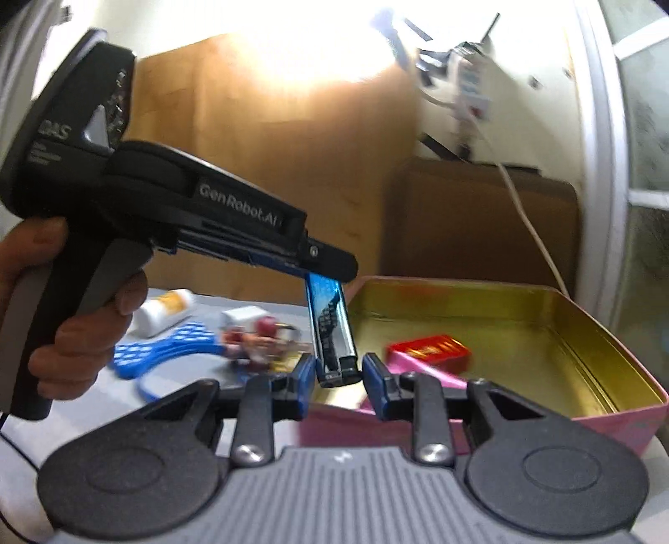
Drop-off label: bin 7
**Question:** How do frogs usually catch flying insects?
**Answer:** Frogs usually catch flying insects by flicking out their sticky tongues.

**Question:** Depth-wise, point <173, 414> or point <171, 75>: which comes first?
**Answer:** point <173, 414>

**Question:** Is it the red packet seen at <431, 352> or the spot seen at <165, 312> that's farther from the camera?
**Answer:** spot seen at <165, 312>

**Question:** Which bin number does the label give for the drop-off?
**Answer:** The label gives bin 7 for the drop-off.

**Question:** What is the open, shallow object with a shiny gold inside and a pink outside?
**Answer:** A tray or box

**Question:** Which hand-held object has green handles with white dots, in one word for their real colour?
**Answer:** Blue

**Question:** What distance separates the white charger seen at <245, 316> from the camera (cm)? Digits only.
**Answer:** 41.4

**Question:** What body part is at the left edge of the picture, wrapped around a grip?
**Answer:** A person's hand

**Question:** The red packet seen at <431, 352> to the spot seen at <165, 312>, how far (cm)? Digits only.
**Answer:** 36.6

